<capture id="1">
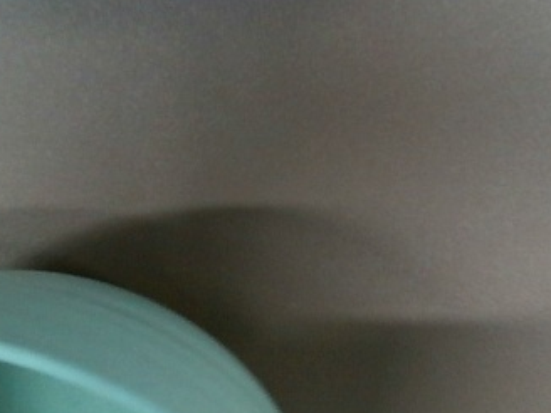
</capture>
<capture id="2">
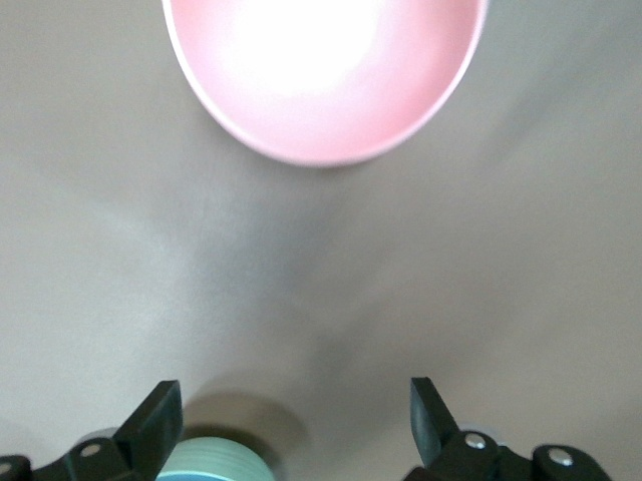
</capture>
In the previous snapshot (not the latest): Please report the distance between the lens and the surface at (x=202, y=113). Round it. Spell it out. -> fourteen centimetres
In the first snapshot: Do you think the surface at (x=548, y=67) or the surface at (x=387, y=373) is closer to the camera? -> the surface at (x=548, y=67)
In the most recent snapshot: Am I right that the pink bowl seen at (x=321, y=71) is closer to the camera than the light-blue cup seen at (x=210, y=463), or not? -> yep
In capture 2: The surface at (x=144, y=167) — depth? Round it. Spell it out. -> twenty-five centimetres
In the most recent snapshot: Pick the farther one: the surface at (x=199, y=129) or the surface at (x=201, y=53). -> the surface at (x=199, y=129)
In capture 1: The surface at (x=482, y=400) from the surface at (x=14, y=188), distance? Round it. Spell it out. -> thirteen centimetres
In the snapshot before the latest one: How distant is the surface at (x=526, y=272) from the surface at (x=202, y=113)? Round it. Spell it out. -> eight centimetres
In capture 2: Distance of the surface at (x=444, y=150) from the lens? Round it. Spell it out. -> twenty-four centimetres
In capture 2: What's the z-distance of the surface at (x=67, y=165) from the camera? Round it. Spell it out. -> twenty-five centimetres
